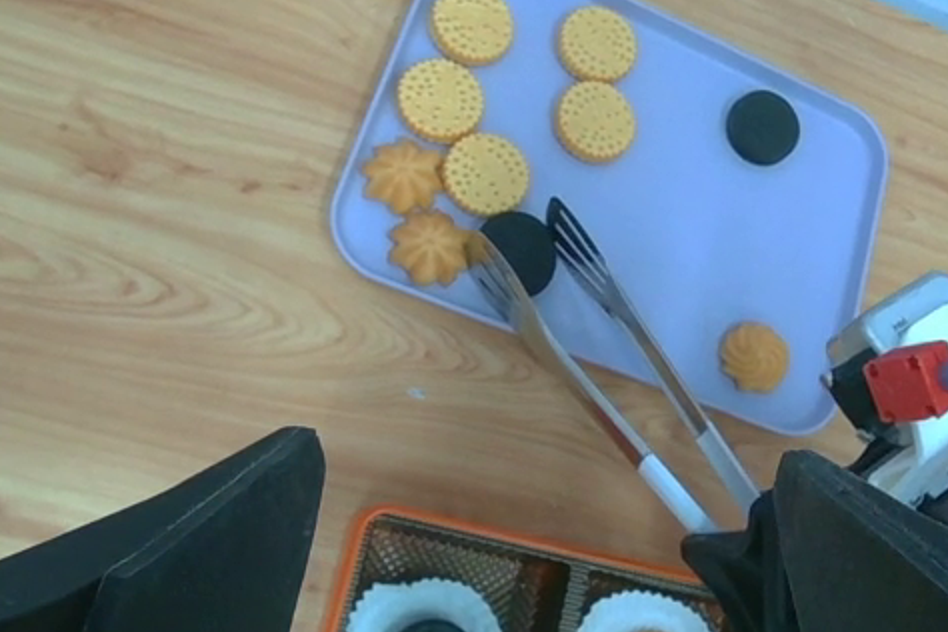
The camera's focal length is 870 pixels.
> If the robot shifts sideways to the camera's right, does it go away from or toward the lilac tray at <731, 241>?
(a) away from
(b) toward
b
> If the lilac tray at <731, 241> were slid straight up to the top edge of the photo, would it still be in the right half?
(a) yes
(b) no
a
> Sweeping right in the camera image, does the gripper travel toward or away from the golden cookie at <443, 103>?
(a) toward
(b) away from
b
